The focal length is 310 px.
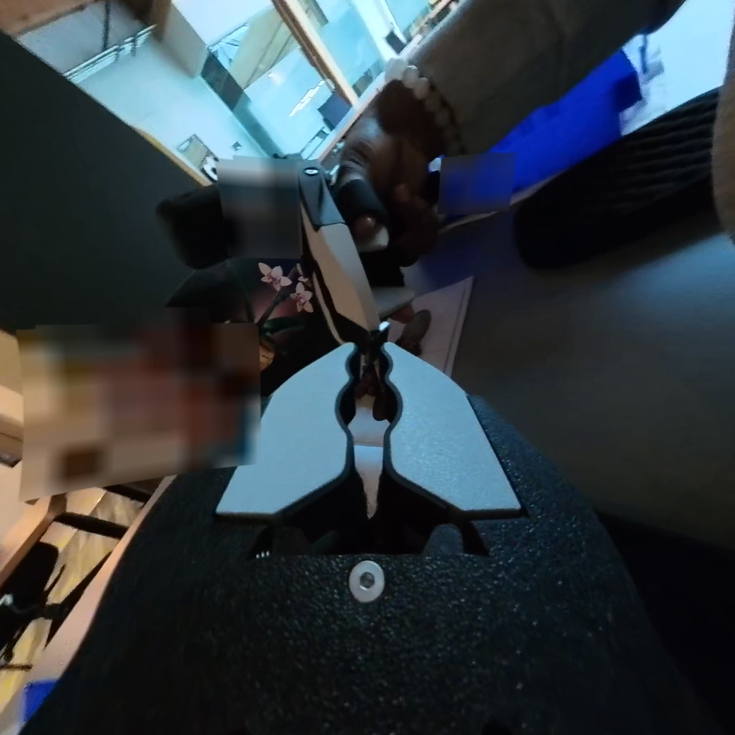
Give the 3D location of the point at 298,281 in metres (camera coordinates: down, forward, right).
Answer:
(-0.103, 0.372, -0.083)

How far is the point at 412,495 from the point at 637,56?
504 millimetres

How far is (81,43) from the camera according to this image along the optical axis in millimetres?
3252

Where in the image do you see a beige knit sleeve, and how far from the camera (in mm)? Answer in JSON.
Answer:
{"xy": [517, 51], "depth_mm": 187}

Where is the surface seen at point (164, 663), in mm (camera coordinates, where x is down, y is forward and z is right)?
(40, 42, -27)

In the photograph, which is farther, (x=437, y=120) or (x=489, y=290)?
(x=489, y=290)

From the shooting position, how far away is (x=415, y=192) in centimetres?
20.8

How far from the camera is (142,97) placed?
12.342 ft

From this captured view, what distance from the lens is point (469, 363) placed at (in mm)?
262

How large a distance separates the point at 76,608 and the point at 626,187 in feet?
2.876

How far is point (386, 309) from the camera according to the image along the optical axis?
0.182 m

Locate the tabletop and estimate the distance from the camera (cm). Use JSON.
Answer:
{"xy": [596, 358], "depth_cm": 19.5}

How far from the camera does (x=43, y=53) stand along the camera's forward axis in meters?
3.020

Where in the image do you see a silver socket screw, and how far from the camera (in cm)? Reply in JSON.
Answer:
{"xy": [366, 588], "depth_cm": 5.3}

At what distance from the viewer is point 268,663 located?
1.64 inches

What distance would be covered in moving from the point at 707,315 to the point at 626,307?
38 mm

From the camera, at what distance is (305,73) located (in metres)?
4.204

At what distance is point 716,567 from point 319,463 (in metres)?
0.152

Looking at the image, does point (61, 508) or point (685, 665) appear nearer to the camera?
point (685, 665)

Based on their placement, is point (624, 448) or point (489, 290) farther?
point (489, 290)

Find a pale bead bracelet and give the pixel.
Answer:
(433,103)
